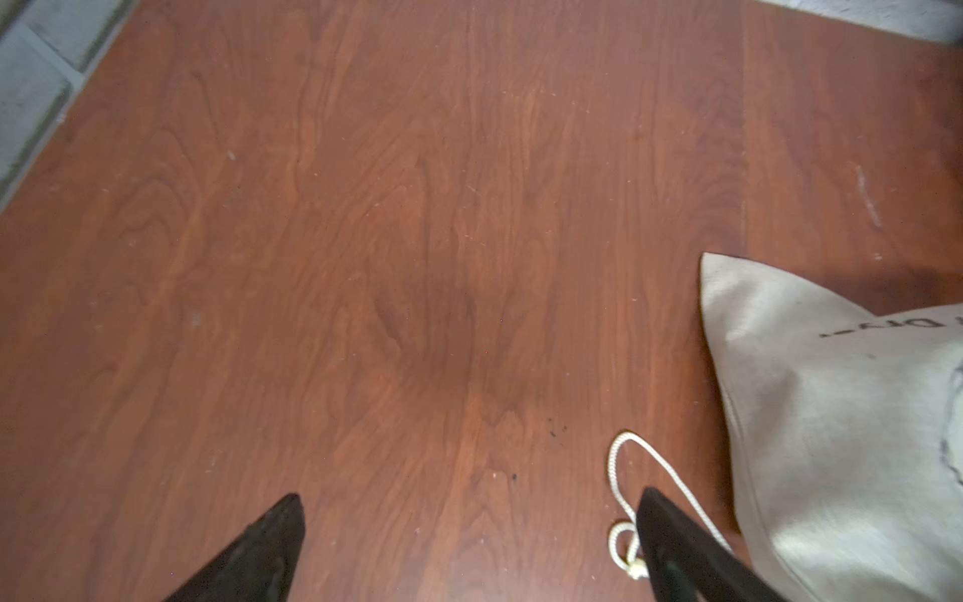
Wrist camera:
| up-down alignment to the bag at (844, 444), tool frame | 4.1 centimetres down |
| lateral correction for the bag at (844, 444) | 18.0 centimetres right |
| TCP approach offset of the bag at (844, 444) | 5.6 centimetres |
